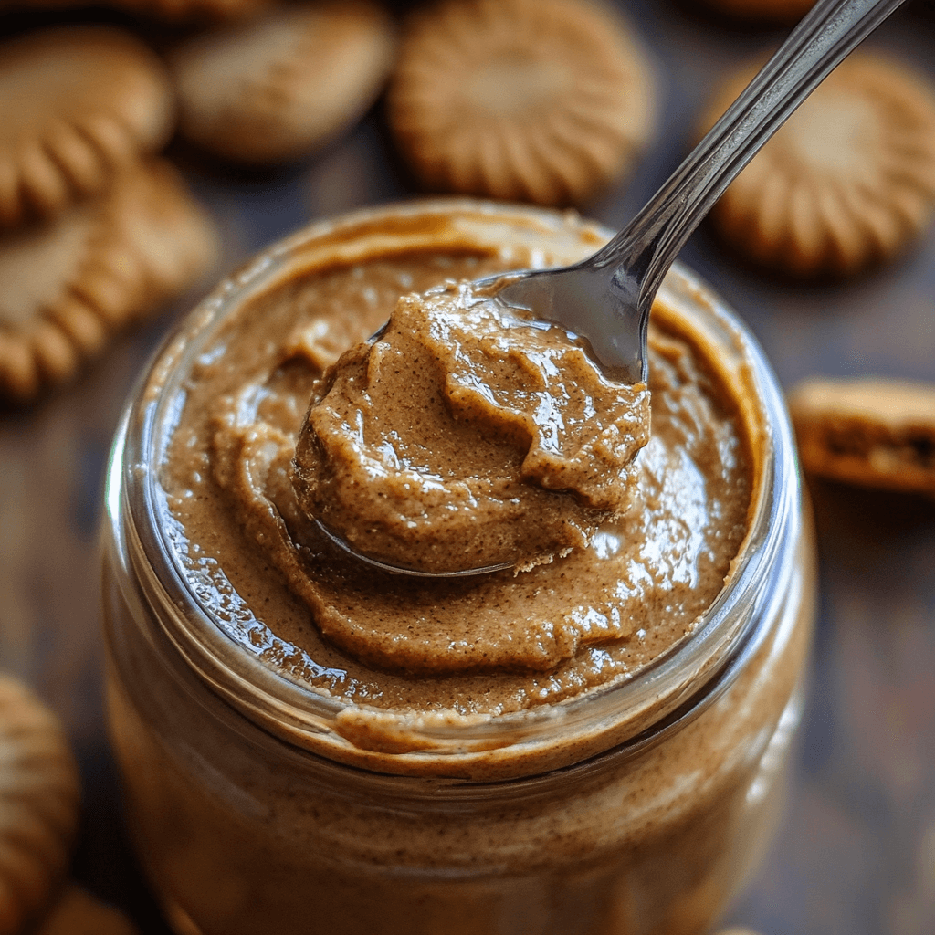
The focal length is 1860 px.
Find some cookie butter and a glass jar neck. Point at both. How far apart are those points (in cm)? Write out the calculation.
Cookie butter: pixel (467, 438), depth ≈ 19.2 cm
Glass jar neck: pixel (457, 734), depth ≈ 17.9 cm
Difference across the image ≈ 2.9 cm
Depth difference = 19.2 − 17.9 = 1.3 cm
Straight-line distance = √(difference across the image² + depth difference²) = √(2.9² + 1.3²) = 3.2 cm
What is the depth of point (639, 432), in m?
0.191
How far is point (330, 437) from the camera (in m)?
0.188
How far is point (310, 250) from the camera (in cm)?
21.8
